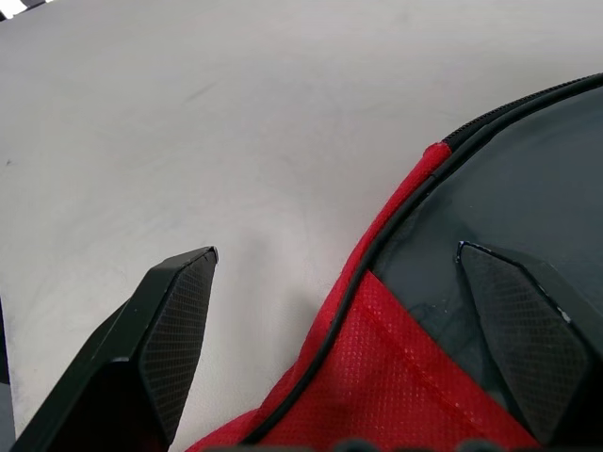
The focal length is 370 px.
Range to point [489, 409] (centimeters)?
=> 8.5 cm.
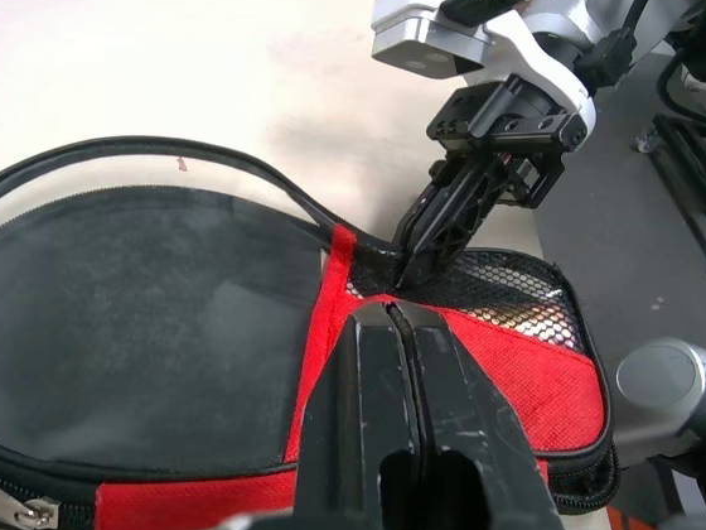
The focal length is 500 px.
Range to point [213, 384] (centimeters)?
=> 18.2 cm.
